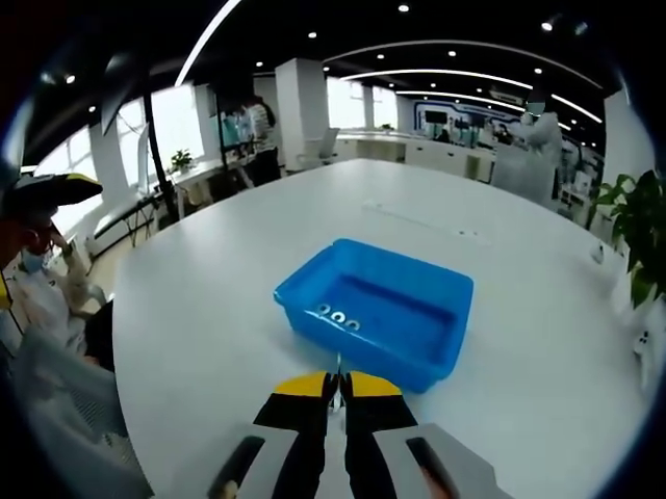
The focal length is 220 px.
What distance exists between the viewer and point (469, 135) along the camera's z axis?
11.391 feet

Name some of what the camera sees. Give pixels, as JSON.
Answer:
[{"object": "container", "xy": [312, 312]}, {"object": "tweezers", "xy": [337, 365]}]

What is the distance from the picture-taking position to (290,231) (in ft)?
1.357

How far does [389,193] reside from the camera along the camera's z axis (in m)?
0.560

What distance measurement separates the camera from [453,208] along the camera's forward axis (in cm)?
47.8

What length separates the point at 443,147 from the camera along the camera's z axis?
1.919m

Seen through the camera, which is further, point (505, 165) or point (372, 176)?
point (505, 165)

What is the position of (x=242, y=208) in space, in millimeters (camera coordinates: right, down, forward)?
(-255, -156, 553)

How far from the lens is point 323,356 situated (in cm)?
19.8

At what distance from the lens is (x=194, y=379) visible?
6.69 inches

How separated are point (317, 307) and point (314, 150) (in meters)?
3.487

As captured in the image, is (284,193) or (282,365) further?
(284,193)

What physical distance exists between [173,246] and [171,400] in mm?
387

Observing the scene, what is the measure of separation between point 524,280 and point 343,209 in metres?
0.393

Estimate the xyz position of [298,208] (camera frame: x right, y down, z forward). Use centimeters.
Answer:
(-8.9, -13.5, 50.7)

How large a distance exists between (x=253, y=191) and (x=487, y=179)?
418.2cm

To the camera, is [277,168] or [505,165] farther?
[277,168]

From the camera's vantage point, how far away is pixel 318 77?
274.5 centimetres
